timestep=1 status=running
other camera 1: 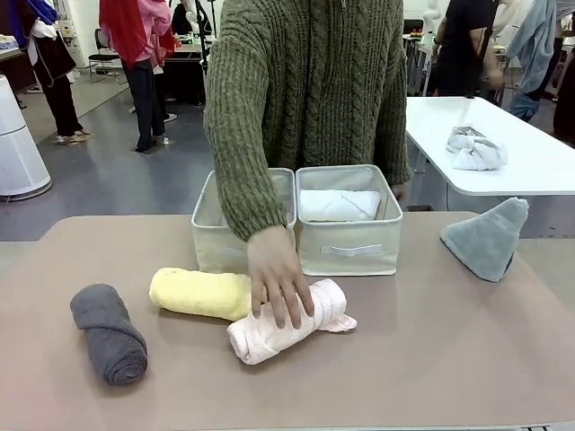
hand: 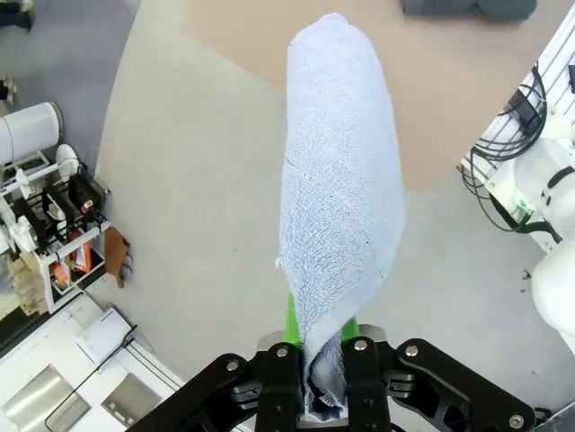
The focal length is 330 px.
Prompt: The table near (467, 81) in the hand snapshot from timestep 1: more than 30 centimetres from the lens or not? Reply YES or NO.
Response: YES

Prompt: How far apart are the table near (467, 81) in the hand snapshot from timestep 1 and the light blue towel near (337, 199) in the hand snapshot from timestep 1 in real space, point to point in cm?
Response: roughly 44 centimetres

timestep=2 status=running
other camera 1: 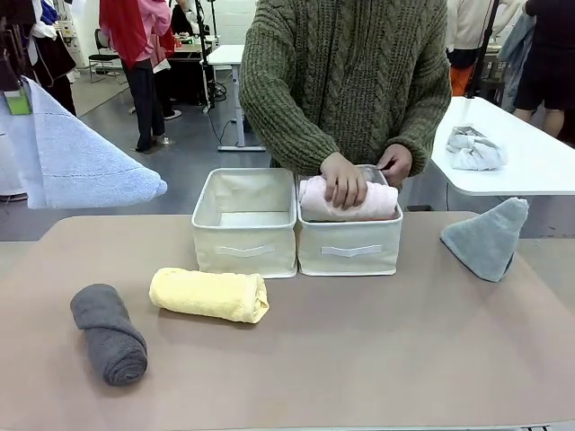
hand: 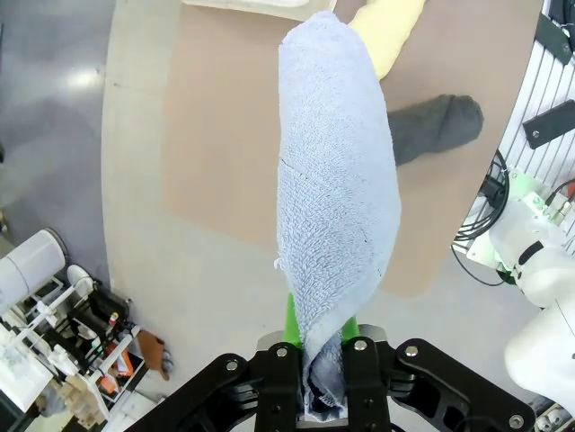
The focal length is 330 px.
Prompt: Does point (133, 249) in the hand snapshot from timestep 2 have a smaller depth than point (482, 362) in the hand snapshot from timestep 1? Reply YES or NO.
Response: NO

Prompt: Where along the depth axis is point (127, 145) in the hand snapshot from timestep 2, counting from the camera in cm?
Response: roughly 169 centimetres

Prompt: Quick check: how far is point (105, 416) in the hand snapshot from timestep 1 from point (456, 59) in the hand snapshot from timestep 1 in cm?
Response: roughly 357 centimetres

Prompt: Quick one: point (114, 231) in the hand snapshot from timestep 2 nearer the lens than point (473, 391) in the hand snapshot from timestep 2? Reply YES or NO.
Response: NO

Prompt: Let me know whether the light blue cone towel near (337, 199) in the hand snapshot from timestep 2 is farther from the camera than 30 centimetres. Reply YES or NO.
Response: NO

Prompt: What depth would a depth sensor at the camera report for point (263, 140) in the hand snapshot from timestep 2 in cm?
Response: roughly 56 centimetres

